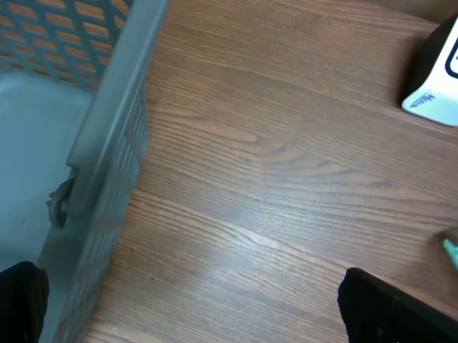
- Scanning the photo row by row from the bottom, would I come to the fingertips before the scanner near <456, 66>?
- Yes
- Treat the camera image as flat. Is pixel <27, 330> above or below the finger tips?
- Below
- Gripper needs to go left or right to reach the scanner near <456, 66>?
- Right
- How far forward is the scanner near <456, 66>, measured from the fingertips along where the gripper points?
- Around 12 in
